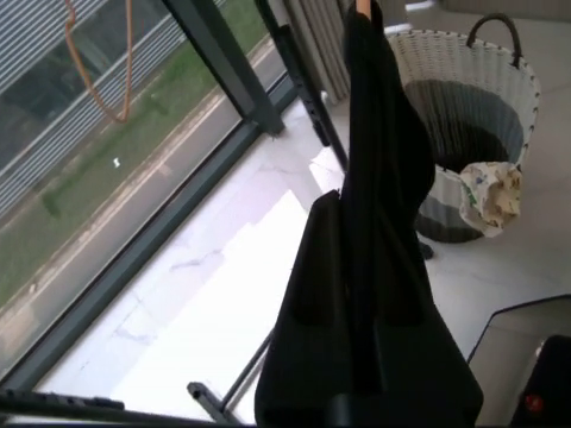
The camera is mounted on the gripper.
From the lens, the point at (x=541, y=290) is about 98.1 cm away.
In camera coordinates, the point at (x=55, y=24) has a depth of 111.0 cm.
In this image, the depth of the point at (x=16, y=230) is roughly 125.4 cm.
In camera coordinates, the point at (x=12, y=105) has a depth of 112.1 cm.
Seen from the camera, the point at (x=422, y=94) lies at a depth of 113.0 cm.
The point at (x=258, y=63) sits 159.9 cm from the camera.
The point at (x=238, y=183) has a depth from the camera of 156.2 cm.
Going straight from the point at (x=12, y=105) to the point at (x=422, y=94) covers 116.0 cm.
